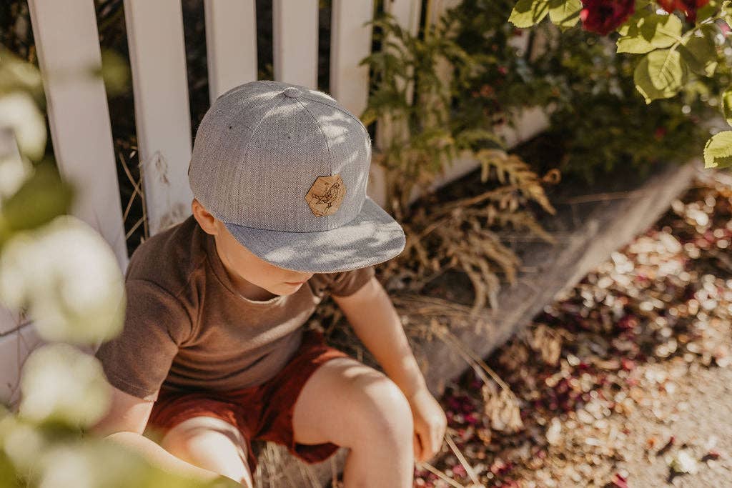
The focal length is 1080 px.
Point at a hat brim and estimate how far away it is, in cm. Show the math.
Pixel: (329, 244)
Opposite edges: (236, 239), (404, 238)
Size in pixels = √((404 − 236)² + (239 − 238)²) = 168 px
True size ≈ 16.4 cm
Depth = focal length × true size / size in pixels = 1080 × 16.4 / 168 = 105.4 cm
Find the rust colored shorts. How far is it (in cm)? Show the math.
Pixel: (256, 404)
Opposite edges: (149, 426), (347, 356)
Size in pixels = √((347 − 149)² + (426 − 356)²) = 210 px
True size ≈ 24.4 cm
Depth = focal length × true size / size in pixels = 1080 × 24.4 / 210 = 125.5 cm
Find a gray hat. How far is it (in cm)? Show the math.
Pixel: (292, 179)
Opposite edges: (211, 104), (382, 261)
Size in pixels = √((382 − 211)² + (261 − 104)²) = 232 px
True size ≈ 22.1 cm
Depth = focal length × true size / size in pixels = 1080 × 22.1 / 232 = 102.9 cm
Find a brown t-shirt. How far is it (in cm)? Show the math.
Pixel: (205, 319)
Opposite edges: (101, 343), (372, 275)
Size in pixels = √((372 − 101)² + (343 − 275)²) = 279 px
True size ≈ 29.5 cm
Depth = focal length × true size / size in pixels = 1080 × 29.5 / 279 = 114.2 cm
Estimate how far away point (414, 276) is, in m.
1.649
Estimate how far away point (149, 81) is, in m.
1.263
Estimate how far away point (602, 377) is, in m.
1.613
